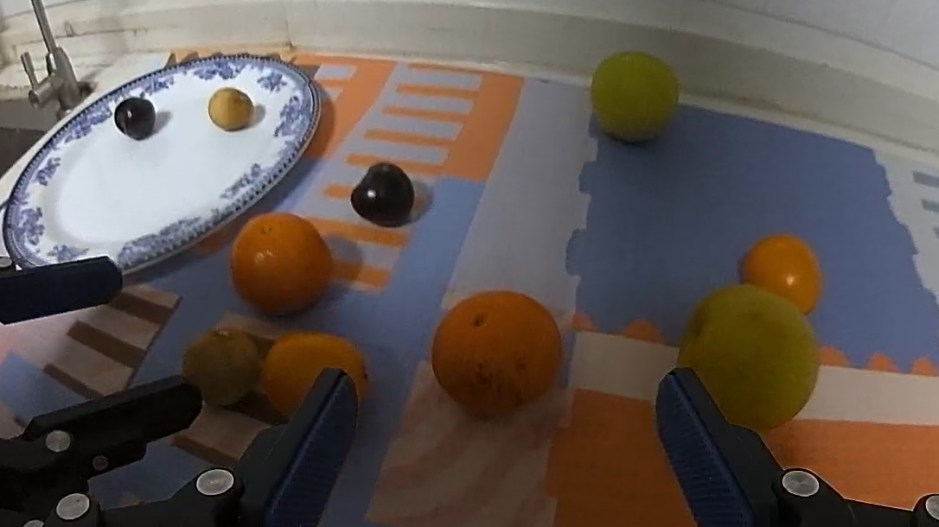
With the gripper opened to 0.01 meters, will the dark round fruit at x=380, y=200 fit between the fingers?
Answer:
no
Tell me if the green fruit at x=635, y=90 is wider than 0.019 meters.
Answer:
yes
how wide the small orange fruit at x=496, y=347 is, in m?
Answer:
approximately 0.040 meters
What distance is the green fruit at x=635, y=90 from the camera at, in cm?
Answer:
approximately 26.1 centimeters
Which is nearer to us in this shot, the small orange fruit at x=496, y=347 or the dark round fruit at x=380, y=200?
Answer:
the small orange fruit
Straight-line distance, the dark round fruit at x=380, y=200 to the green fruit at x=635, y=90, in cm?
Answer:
approximately 13.9 centimeters
